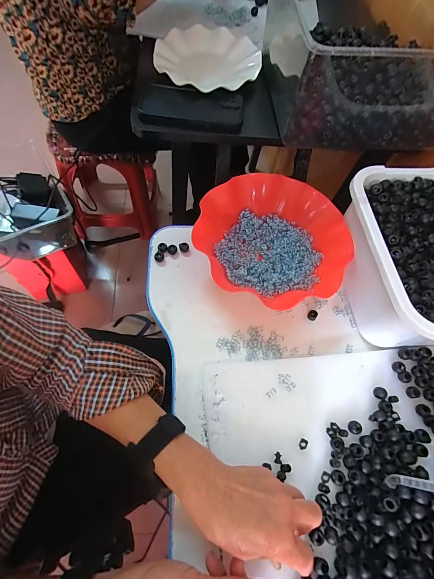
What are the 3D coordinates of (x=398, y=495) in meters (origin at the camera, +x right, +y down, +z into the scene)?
(0.194, 0.224, 0.333)

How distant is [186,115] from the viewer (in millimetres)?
466

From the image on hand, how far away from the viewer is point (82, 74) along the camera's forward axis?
0.67 m

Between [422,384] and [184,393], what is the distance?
1.032 ft

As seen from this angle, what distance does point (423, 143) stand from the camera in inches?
19.68

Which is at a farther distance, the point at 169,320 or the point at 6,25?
the point at 6,25

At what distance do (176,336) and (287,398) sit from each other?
168 mm

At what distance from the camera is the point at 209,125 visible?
474 mm

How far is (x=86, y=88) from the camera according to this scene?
689 mm

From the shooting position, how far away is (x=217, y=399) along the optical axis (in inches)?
15.15

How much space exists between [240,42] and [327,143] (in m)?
0.28

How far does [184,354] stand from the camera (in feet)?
1.34

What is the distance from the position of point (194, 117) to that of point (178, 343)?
13.93 inches

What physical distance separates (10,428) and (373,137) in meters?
0.63

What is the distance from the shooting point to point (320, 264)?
469 mm

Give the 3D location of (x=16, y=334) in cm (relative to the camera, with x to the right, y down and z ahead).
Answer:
(-18.1, 4.1, 25.1)

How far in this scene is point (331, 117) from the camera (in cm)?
43.8

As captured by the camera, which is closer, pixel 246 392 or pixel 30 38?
pixel 246 392

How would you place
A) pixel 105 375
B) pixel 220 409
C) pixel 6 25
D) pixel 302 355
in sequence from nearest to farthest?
pixel 105 375
pixel 220 409
pixel 302 355
pixel 6 25

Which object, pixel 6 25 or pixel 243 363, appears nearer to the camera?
pixel 243 363

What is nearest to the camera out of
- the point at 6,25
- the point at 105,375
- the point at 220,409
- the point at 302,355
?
the point at 105,375

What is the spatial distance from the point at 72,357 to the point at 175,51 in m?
0.55

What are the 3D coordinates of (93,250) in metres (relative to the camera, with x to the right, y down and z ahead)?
(-0.535, -0.163, 1.233)
